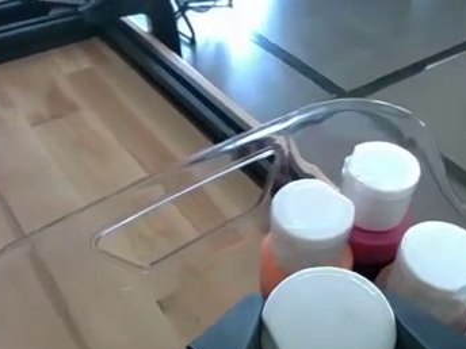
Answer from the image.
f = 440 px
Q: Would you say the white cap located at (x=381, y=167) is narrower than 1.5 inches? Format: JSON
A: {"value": true}
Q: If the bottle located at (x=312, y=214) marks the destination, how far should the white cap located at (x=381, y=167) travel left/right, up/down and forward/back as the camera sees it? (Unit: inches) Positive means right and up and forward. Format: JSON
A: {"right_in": -1.0, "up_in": -0.7, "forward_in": -0.6}
